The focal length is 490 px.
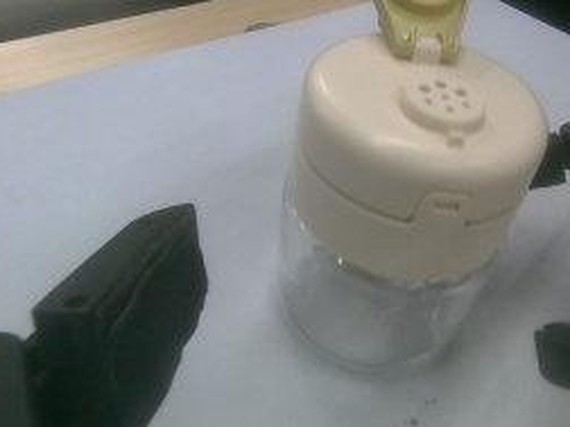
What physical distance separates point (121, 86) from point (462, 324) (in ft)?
0.84

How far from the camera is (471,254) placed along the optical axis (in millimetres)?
150

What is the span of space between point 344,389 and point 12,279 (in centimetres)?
15.2

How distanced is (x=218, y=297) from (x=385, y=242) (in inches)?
4.18

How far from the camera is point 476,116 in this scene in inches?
5.19

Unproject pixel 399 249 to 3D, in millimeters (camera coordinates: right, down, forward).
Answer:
(35, 11, 146)

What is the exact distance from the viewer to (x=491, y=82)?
0.15 meters

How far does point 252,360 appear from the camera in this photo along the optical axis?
20.8 centimetres

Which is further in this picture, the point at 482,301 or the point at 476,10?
the point at 476,10

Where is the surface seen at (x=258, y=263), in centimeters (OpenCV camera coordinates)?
(-1.2, 2.4, 24.2)

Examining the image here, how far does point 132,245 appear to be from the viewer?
0.08 metres

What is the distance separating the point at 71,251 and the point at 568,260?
10.08 inches

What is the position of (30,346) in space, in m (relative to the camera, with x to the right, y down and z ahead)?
(-0.033, 0.017, 0.068)

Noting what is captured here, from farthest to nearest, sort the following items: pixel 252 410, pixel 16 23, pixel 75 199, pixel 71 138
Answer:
pixel 16 23
pixel 71 138
pixel 75 199
pixel 252 410

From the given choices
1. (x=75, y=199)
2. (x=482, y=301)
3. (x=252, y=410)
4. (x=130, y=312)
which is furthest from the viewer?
(x=75, y=199)

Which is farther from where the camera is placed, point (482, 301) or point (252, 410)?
point (482, 301)

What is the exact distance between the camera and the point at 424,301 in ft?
0.56

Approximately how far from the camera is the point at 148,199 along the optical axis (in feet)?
0.87

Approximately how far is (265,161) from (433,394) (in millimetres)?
159

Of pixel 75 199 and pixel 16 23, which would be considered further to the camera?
pixel 16 23

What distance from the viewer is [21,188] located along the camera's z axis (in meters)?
0.27

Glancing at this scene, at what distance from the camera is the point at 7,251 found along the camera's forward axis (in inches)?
9.42

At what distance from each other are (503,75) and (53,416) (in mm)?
157
